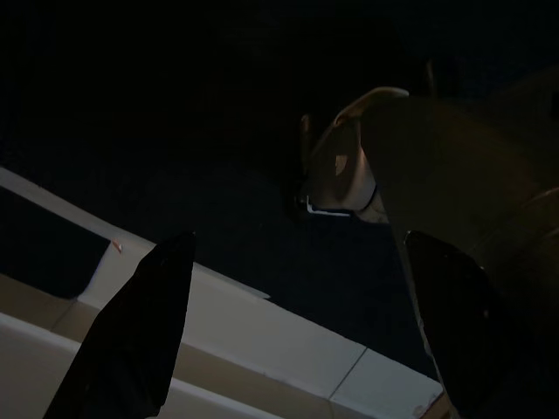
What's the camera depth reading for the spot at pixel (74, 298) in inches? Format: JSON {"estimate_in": 28.0}
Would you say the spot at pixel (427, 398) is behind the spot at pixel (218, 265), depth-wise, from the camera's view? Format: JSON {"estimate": true}
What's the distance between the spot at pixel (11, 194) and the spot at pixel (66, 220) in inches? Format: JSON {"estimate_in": 4.2}
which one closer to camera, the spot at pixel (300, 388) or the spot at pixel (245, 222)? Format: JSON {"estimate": "spot at pixel (245, 222)"}
